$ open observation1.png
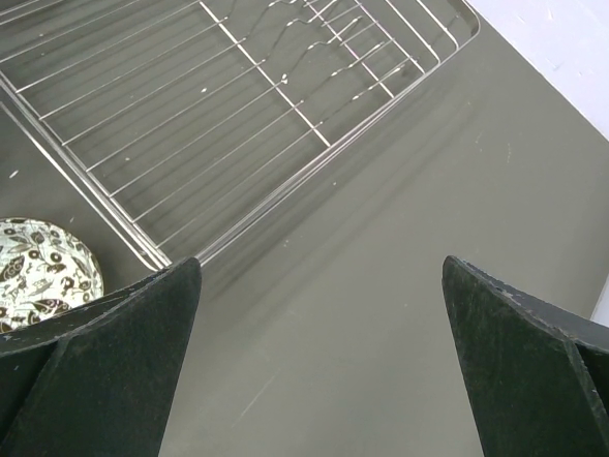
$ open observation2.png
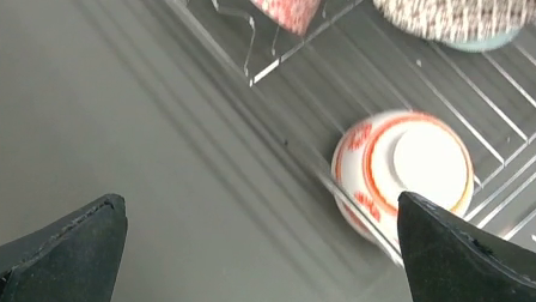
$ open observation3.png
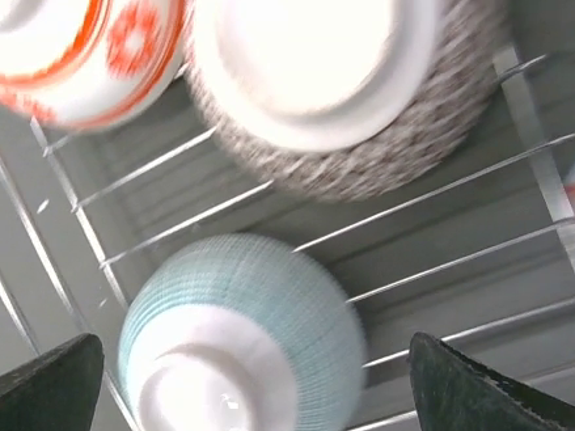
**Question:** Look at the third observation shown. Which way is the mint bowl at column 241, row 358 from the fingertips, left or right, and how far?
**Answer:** Left by 0.5cm.

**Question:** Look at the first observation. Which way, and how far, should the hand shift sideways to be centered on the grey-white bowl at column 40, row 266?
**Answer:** Left by 22.8cm.

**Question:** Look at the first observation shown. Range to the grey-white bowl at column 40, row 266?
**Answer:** About 32.0cm.

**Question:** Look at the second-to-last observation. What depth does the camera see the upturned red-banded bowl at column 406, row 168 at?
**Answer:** About 33.1cm.

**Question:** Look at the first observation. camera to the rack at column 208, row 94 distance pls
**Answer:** About 42.1cm.

